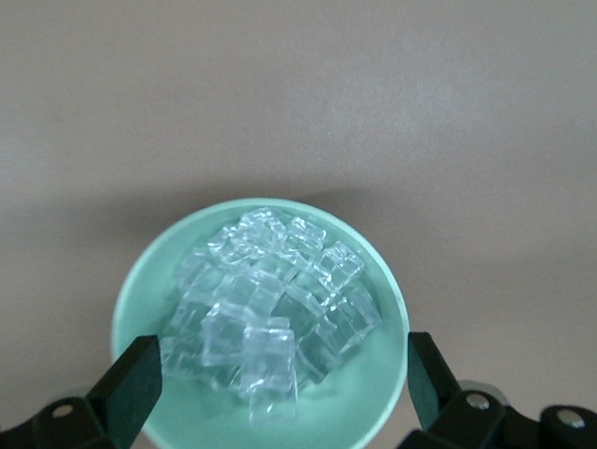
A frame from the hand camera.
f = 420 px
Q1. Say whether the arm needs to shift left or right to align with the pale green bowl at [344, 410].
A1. right

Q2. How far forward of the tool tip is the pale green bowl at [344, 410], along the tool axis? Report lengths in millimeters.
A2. 39

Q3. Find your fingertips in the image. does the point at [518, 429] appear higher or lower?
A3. lower

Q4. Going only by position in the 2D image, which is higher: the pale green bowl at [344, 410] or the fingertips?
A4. the fingertips

